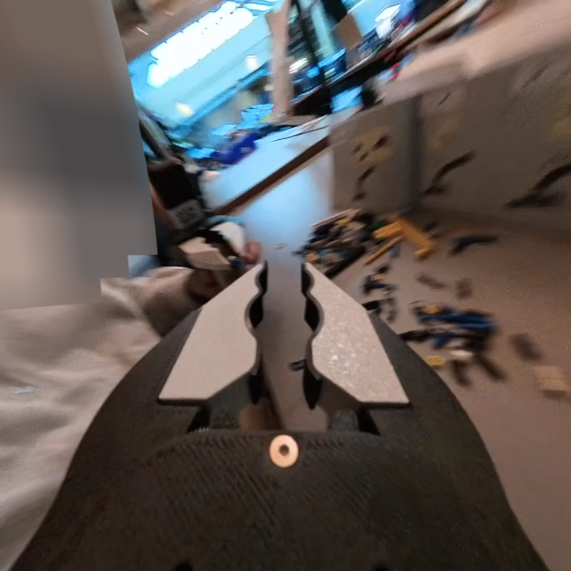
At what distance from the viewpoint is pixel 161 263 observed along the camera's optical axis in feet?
1.96

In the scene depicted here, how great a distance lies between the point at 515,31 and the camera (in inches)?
7.30

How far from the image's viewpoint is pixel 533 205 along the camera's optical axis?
20.9 centimetres

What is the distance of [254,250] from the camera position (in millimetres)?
299

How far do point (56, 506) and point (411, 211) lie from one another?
0.38m

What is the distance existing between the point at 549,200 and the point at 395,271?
0.13 meters

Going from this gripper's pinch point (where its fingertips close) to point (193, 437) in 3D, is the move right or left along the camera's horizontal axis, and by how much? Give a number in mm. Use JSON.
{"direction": "left", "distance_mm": 20}

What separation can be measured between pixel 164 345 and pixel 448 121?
32.9 centimetres

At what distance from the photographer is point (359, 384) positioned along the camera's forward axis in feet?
0.22

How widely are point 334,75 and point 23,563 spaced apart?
14.759 feet

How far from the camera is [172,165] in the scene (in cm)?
27.6

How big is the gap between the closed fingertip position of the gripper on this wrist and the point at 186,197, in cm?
21.9

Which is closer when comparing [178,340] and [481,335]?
[178,340]

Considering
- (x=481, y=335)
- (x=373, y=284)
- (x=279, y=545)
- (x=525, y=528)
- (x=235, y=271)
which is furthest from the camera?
(x=235, y=271)

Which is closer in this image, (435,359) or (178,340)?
(178,340)

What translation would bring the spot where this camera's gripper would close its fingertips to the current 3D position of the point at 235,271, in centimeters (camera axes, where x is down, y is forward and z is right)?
(-0.3, 13.6, -6.0)

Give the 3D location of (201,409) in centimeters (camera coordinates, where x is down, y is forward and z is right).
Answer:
(3.2, 6.2, -2.2)

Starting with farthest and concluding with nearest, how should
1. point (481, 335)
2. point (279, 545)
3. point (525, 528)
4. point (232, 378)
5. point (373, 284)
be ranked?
point (373, 284), point (481, 335), point (525, 528), point (232, 378), point (279, 545)

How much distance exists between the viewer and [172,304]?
365 mm

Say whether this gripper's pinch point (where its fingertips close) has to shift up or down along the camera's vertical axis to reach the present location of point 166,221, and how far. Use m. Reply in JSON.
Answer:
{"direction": "up", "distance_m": 0.113}

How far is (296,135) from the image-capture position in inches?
49.22

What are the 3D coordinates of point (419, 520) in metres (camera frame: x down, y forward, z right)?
(0.040, 0.041, 0.023)

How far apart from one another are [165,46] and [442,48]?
6.53 metres

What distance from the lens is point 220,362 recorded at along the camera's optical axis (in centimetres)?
7.3

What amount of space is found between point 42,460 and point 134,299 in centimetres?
24.2

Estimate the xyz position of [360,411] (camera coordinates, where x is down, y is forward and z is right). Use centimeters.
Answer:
(3.3, 6.3, 2.0)

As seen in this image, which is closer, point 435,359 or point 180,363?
point 180,363
